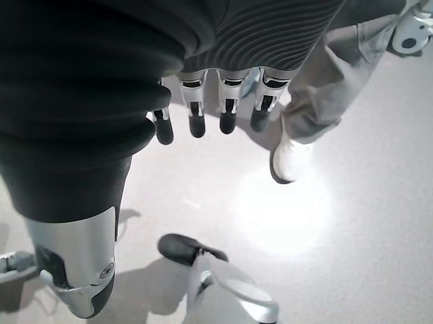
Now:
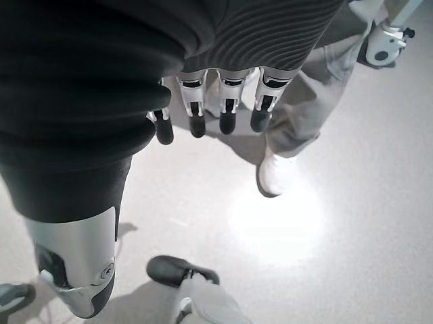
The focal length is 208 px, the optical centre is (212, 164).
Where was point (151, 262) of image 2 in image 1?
[162, 240]
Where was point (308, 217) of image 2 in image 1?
[320, 206]
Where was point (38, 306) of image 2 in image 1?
hidden
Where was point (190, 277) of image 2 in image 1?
[202, 254]
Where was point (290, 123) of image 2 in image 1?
[312, 106]
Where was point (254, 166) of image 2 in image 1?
[269, 151]
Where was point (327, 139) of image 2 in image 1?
[346, 127]
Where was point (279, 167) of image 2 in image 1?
[295, 153]
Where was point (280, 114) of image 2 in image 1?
[301, 97]
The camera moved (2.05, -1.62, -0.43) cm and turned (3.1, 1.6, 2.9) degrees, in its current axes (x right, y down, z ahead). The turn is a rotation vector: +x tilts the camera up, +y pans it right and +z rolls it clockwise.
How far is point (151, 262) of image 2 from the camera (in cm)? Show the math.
Same point in image 1: (162, 240)
Lens distortion: small
Corrected for the turn = (162, 240) rotated by (-3.1, -1.6, -2.9) degrees = (159, 256)
Disparity in x = 159 - 151 = 8 px, too small to triangulate
Estimated depth ≈ 52.2 cm
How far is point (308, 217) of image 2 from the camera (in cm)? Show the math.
Same point in image 1: (320, 206)
Lens distortion: small
Corrected for the turn = (320, 206) rotated by (-3.1, -1.6, -2.9) degrees = (316, 212)
Disparity in x = 316 - 308 = 8 px, too small to triangulate
Estimated depth ≈ 54.8 cm
